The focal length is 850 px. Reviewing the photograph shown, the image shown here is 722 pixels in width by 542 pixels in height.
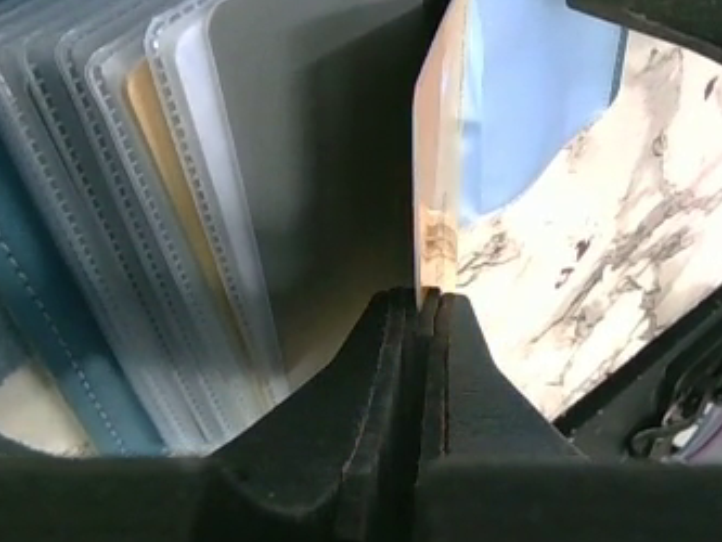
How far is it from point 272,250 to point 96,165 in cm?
3.0

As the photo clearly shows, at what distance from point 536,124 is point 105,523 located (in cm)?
17.5

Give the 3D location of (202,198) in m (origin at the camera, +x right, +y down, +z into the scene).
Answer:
(-0.021, -0.010, 0.116)

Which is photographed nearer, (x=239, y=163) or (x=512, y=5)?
(x=239, y=163)

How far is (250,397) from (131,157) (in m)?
0.056

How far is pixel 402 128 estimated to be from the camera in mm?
145

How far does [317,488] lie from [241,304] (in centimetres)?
6.5

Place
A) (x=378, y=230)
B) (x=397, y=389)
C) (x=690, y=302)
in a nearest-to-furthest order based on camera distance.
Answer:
1. (x=397, y=389)
2. (x=378, y=230)
3. (x=690, y=302)

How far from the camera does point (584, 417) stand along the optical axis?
39.4 cm

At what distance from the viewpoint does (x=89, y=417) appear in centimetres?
14.8

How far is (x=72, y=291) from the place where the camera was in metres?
0.130

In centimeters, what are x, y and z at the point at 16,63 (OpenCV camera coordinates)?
(-4.0, -2.4, 10.1)

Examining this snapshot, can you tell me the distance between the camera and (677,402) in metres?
0.463

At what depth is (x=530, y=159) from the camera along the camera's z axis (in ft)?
0.659

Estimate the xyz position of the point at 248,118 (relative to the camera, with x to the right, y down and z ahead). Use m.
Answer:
(-0.015, -0.020, 0.114)

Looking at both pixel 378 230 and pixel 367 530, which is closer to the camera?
pixel 367 530

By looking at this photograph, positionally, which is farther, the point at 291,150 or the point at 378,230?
the point at 378,230

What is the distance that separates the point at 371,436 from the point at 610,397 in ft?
1.134

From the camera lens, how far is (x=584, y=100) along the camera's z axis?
209 millimetres

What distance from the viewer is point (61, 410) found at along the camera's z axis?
150 millimetres

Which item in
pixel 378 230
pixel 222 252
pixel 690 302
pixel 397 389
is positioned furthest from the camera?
pixel 690 302

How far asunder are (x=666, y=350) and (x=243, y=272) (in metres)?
0.360

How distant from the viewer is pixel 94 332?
0.450 feet
